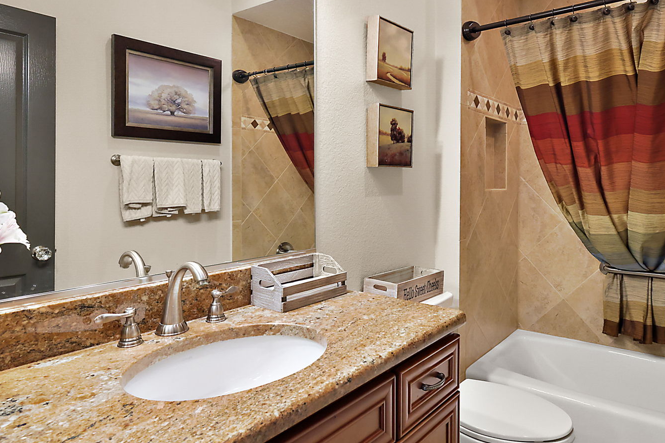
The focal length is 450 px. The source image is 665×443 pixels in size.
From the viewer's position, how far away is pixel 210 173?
50.4 inches

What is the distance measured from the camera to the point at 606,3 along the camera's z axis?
1580 millimetres

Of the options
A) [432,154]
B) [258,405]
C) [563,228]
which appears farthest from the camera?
[563,228]

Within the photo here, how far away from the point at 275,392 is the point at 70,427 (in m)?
0.27

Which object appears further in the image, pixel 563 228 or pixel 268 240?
pixel 563 228

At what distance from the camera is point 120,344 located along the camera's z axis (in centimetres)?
104

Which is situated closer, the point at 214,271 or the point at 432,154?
the point at 214,271

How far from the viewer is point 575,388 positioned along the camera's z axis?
7.39 ft

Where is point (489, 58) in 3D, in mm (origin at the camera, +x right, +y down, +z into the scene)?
(811, -842, 2156)

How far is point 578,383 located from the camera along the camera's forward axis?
225cm

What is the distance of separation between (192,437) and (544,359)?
2.20 meters

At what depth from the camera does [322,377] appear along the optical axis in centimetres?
82

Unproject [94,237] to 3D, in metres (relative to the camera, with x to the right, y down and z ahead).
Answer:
(-0.51, 0.03, 1.08)

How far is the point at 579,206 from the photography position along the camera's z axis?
74.2 inches

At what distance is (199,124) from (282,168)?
0.30 meters

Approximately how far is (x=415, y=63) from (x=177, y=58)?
3.59 ft

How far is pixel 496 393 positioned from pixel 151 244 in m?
1.34

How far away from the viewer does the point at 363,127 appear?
1677 millimetres

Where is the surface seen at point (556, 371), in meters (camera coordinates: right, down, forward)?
(1.20, 0.80, 2.31)

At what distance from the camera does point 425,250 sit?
201cm

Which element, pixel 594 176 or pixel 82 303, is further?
pixel 594 176

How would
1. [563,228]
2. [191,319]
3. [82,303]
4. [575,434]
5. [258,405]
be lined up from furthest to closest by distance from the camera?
[563,228]
[575,434]
[191,319]
[82,303]
[258,405]

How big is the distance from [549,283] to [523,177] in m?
0.64
